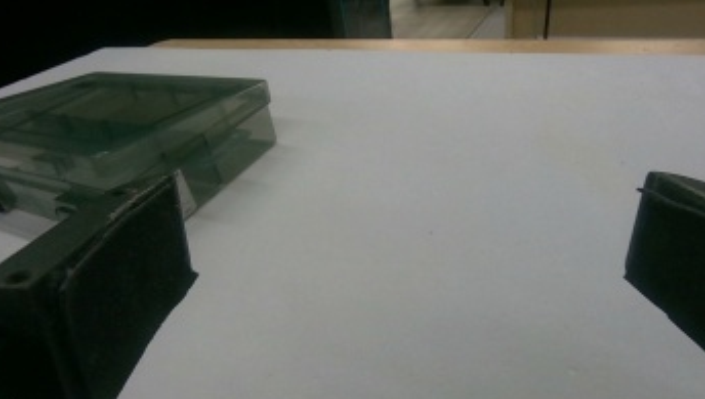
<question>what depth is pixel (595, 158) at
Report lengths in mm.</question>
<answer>239 millimetres</answer>
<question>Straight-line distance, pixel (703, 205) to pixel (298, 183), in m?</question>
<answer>0.23 metres</answer>
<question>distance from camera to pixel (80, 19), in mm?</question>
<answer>854 millimetres</answer>
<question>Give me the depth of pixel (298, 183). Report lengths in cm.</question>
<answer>28 centimetres</answer>
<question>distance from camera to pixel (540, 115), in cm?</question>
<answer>29 centimetres</answer>
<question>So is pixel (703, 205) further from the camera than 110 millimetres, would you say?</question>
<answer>no</answer>
